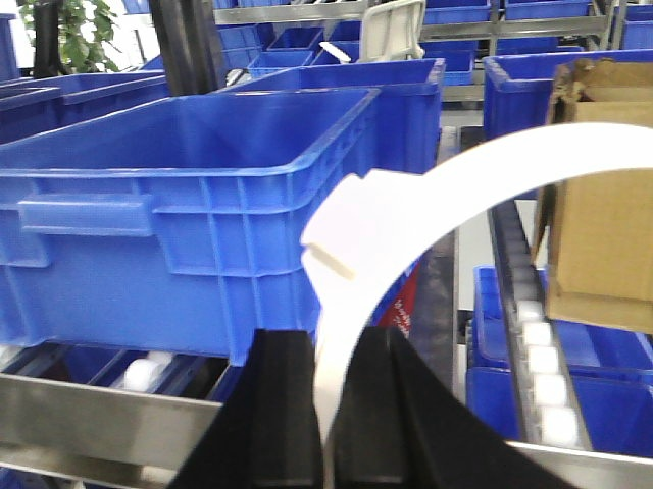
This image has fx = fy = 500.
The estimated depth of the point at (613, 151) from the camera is 10 cm.
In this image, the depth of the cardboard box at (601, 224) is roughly 40 cm.
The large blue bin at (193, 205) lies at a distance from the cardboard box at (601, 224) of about 31 cm.
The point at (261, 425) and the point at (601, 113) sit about 38 cm from each other.
